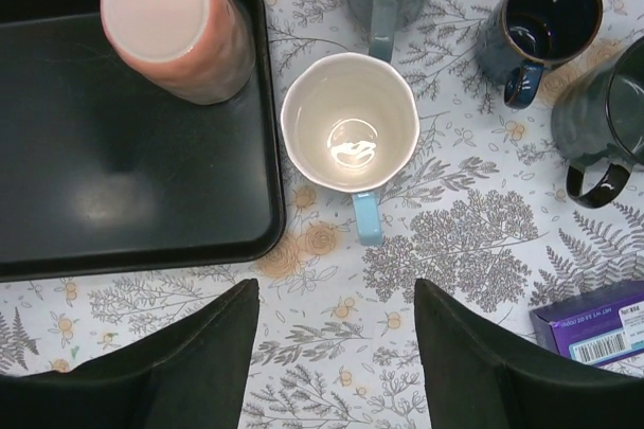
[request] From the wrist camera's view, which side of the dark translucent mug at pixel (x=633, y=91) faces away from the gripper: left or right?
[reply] right
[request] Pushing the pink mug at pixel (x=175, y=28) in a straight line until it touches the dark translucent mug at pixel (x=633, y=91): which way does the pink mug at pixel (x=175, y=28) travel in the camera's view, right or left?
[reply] right
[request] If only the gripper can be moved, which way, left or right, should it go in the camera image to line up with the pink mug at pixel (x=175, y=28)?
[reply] left
